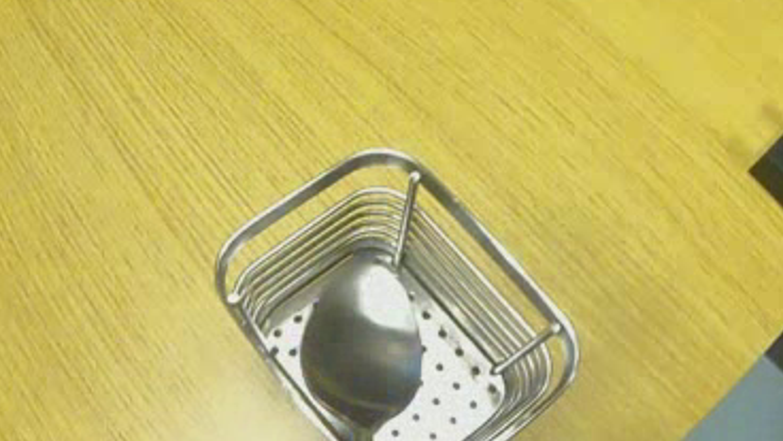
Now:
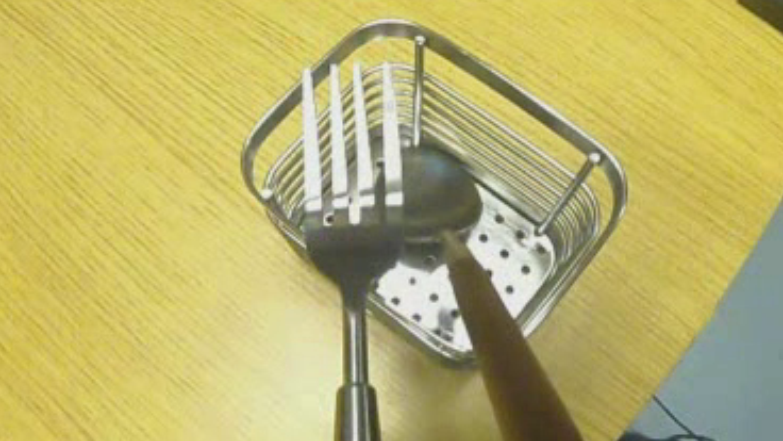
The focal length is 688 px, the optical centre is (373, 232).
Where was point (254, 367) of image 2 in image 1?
[187, 440]
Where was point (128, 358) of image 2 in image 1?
[72, 405]
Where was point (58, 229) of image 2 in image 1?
[36, 266]
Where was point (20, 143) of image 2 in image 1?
[21, 173]
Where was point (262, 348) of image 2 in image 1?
[204, 423]
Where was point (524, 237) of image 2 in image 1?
[479, 374]
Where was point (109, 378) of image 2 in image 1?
[49, 419]
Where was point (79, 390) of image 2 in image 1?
[19, 424]
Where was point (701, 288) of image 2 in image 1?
out of view
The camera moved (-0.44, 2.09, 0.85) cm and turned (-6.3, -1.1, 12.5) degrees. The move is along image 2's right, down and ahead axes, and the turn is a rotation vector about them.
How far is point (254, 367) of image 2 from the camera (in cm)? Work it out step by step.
In image 1: (187, 440)
Lens distortion: too large to triangulate
Depth ≈ 27.2 cm
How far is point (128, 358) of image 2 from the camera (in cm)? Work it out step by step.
In image 1: (72, 405)
Lens distortion: too large to triangulate
Depth ≈ 27.5 cm
